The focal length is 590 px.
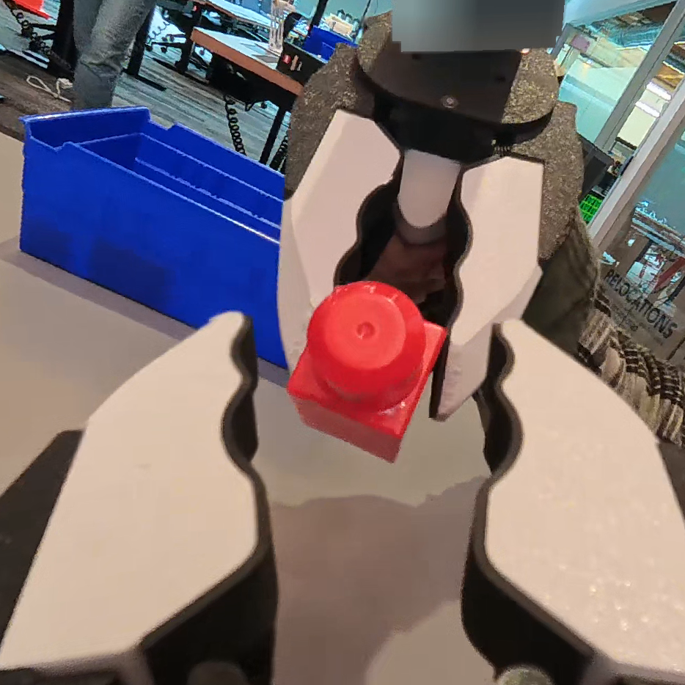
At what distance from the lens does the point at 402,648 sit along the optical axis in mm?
300

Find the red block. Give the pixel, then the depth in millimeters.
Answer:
[359, 368], 128 millimeters

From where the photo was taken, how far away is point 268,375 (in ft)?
1.582

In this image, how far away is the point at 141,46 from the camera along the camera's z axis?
15.346 feet

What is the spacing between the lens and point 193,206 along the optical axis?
0.441 m

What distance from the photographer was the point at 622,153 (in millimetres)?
4746

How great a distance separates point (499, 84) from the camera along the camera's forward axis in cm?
20.5

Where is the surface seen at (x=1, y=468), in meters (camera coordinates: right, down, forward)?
(-0.167, 0.063, 0.301)

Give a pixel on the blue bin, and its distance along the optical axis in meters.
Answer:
[133,209], 0.451 meters

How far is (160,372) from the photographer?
0.106 m

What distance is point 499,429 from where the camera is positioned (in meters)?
0.099

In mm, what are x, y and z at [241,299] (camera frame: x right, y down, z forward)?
(-76, -32, 471)
